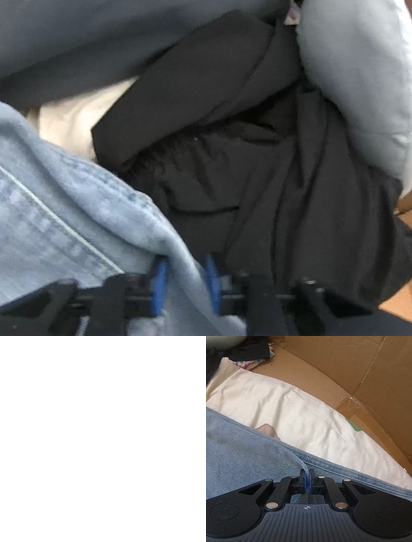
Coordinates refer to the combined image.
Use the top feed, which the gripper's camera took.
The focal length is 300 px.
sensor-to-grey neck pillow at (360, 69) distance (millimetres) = 167
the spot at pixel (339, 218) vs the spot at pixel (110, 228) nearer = spot at pixel (110, 228)
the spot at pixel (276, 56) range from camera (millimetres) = 206
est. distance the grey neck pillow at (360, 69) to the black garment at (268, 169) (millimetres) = 91
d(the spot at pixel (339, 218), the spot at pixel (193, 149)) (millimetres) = 104
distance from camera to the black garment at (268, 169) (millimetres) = 195
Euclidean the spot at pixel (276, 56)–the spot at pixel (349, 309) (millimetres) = 177
